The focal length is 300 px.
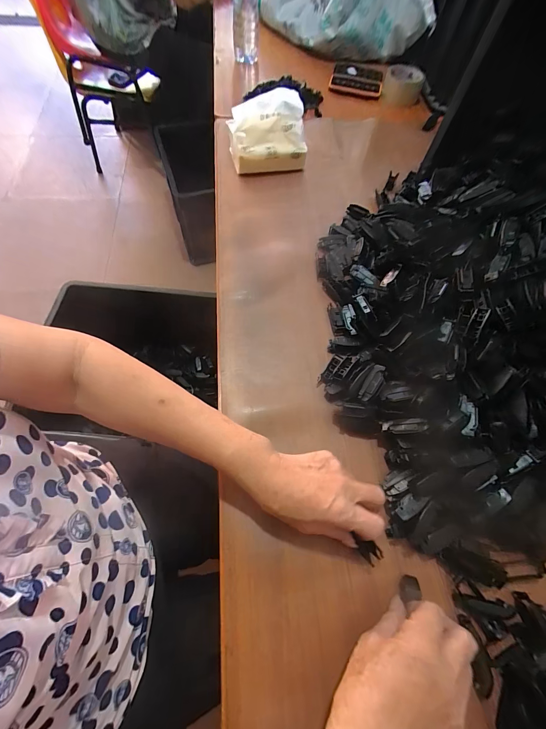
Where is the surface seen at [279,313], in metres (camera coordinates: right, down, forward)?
(0.010, -0.075, 0.447)

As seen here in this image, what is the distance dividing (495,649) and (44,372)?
0.490m

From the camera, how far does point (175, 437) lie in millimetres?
292

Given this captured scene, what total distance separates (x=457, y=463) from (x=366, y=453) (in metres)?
0.094

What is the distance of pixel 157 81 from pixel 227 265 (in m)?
1.228

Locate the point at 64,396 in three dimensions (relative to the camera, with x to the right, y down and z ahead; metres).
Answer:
(-0.196, 0.030, 0.286)

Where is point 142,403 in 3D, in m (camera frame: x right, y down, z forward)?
(-0.123, 0.037, 0.286)

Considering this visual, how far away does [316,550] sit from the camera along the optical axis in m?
0.316

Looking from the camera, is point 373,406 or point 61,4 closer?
point 373,406

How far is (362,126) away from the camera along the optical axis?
0.704 meters

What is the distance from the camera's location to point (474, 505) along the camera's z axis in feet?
1.055

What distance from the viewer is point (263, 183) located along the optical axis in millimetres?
606

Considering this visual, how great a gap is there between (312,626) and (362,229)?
1.753ft

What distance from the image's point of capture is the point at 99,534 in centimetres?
31.3

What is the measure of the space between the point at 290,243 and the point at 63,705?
612 millimetres

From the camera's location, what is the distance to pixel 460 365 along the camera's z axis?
345 millimetres

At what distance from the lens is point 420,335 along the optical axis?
38.7 cm

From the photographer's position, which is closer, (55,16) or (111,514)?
(111,514)

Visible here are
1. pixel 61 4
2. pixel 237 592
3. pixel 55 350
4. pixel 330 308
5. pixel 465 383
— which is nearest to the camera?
pixel 55 350

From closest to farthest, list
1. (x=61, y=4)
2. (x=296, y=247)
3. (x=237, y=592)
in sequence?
(x=237, y=592)
(x=296, y=247)
(x=61, y=4)

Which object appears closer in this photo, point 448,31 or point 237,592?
point 237,592

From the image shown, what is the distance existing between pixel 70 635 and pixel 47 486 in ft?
0.401

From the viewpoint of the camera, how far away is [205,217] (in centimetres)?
95.3
